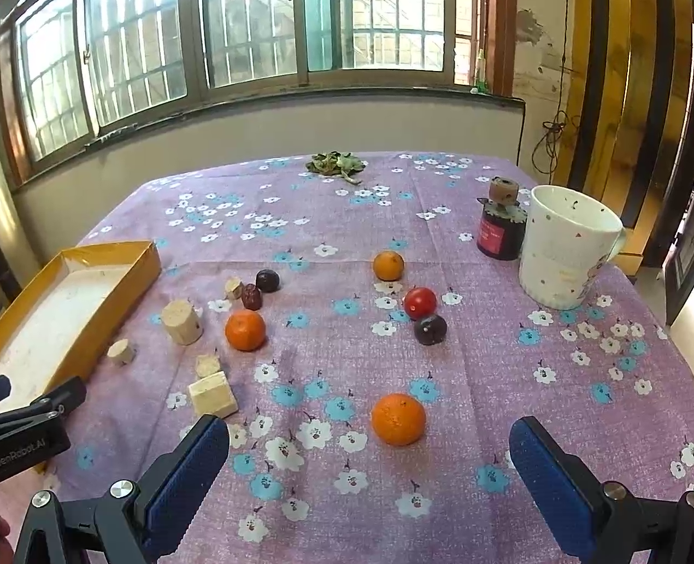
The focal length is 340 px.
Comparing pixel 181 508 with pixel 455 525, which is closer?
pixel 181 508

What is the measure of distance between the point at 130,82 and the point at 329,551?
198.4 centimetres

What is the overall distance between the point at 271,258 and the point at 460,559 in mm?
353

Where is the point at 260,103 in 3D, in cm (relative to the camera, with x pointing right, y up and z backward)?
(-35.3, 72.9, -119.3)

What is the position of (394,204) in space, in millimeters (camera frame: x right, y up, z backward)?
(70, 117, -495)

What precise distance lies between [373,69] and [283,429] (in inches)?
55.54

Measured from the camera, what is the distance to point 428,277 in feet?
1.14

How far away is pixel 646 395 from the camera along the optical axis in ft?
0.65

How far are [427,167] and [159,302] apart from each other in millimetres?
531

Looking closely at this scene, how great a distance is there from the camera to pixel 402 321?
0.980 ft

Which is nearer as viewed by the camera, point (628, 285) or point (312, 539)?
point (312, 539)

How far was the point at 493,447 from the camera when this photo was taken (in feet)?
0.63

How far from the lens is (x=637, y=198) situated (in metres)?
0.98

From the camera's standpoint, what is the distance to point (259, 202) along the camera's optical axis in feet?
1.75

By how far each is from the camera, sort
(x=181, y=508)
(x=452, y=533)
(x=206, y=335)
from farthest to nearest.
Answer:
(x=206, y=335), (x=452, y=533), (x=181, y=508)

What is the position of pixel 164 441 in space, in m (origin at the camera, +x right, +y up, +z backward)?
(-0.143, -0.117, -0.209)

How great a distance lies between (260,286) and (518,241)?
0.29 metres

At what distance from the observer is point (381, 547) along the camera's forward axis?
14.8cm

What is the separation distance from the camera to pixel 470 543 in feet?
0.47

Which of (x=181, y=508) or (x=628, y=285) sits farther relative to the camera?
(x=628, y=285)

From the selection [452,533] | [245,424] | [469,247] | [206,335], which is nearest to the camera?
[452,533]

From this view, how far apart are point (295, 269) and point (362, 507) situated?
25.8 centimetres

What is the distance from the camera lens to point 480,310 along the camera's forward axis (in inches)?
11.96
